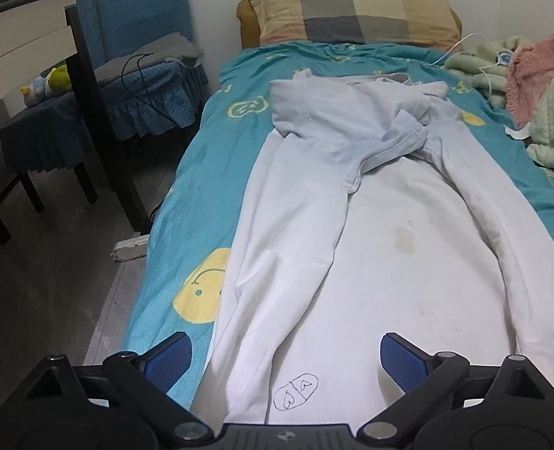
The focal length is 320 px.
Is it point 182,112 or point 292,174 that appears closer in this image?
point 292,174

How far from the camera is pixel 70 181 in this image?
1352mm

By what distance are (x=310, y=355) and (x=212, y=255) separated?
5.60 inches

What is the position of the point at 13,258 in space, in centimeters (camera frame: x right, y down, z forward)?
(-111.3, 10.4, 102.9)

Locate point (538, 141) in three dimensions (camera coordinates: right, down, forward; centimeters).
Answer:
(47.1, -17.0, 43.6)

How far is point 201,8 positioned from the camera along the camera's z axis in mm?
1148

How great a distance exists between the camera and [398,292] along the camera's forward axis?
255 millimetres

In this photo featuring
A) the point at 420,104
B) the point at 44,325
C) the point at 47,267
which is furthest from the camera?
the point at 47,267

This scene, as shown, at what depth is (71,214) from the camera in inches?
46.47

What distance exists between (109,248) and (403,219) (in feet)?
3.23

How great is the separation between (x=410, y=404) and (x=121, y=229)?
3.812 ft

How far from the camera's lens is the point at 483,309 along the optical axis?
0.765 feet

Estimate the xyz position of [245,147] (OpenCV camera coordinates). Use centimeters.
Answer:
(-4.8, -11.6, 47.6)

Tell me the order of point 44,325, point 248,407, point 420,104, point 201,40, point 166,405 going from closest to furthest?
point 166,405 < point 248,407 < point 420,104 < point 44,325 < point 201,40

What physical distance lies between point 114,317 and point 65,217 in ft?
2.15

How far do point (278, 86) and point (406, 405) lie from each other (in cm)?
48.5

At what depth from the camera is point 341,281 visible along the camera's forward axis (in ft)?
0.87

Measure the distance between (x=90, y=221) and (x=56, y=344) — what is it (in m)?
0.53

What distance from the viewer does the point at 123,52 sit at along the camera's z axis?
46.27 inches

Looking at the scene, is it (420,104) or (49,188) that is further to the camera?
(49,188)

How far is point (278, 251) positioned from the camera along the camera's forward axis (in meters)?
0.29

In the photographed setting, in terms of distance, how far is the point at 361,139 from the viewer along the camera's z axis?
400mm

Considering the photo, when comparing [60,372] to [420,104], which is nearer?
[60,372]
